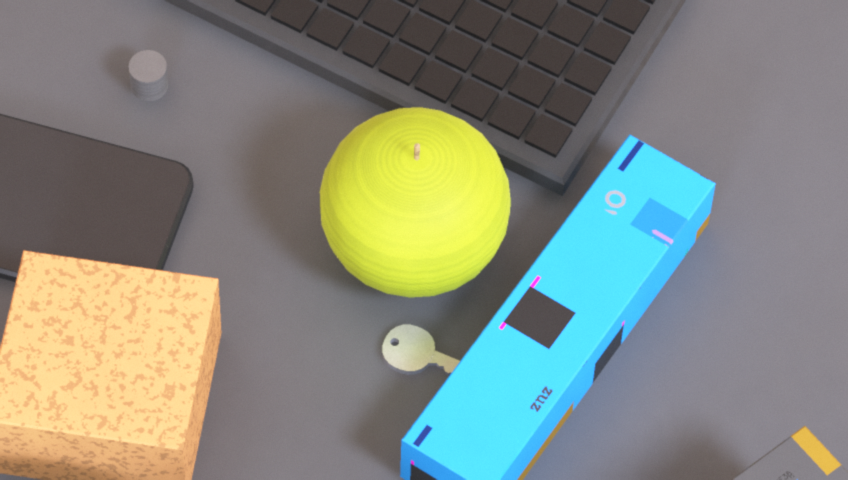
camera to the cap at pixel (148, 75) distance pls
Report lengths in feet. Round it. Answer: 5 feet
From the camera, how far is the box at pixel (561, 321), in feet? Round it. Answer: 5 feet
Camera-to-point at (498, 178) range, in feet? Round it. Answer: 5 feet
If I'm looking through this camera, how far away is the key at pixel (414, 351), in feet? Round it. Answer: 5 feet
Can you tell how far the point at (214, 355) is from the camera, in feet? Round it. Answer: 5 feet
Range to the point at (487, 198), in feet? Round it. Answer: 5 feet
